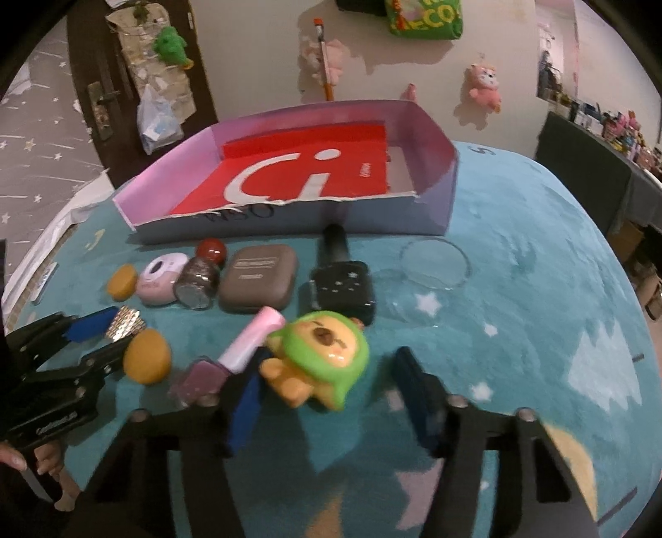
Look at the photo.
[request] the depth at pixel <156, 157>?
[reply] About 784 millimeters
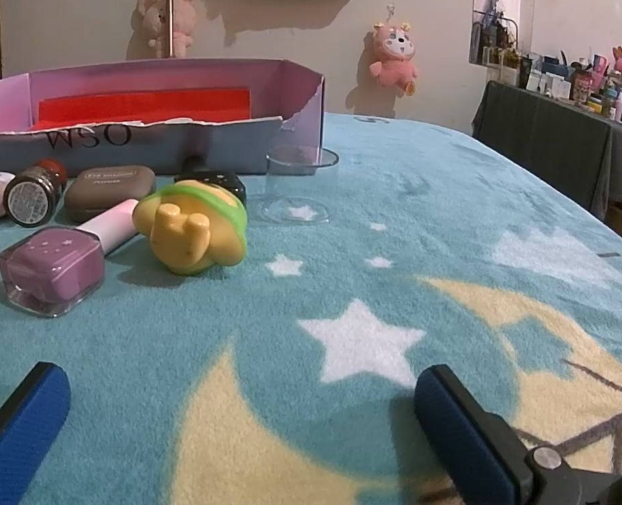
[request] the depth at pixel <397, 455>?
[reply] About 98 millimeters
